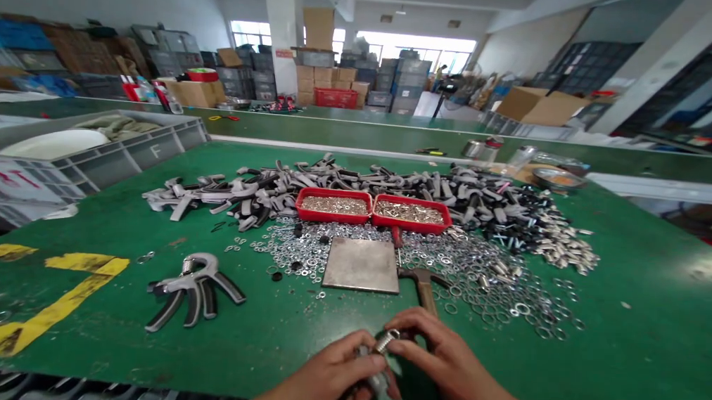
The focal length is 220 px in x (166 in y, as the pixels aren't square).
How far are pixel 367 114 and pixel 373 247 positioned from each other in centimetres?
410.4

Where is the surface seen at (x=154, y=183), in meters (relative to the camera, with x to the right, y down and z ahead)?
(-0.642, -0.069, 0.671)

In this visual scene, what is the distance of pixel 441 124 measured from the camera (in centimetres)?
247.8

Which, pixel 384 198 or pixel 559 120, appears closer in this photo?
pixel 384 198

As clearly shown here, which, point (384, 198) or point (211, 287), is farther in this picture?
point (384, 198)

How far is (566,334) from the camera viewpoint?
0.415m

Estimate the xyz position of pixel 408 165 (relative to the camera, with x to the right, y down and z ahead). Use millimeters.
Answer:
(248, -214, 1034)

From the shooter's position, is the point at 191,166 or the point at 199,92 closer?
the point at 191,166

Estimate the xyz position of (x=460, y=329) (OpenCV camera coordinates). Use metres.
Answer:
(0.180, 0.302, 0.399)

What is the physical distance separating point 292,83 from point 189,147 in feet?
11.928

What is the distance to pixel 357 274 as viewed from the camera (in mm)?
455

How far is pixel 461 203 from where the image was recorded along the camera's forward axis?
0.728m

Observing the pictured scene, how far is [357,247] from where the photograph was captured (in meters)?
0.520

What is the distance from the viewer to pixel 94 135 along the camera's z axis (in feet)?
2.278

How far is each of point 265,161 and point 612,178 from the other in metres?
1.591

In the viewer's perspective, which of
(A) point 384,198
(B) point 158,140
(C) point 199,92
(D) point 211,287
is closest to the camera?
(D) point 211,287

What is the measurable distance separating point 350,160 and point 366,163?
0.078 metres

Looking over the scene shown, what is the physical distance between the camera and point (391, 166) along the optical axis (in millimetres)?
1007

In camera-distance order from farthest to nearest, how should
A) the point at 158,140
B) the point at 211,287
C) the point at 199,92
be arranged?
1. the point at 199,92
2. the point at 158,140
3. the point at 211,287

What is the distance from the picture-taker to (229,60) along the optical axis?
11.835 ft

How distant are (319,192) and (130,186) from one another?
1.939 ft

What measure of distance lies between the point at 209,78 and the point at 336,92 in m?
2.365

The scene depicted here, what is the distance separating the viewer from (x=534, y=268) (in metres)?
0.541
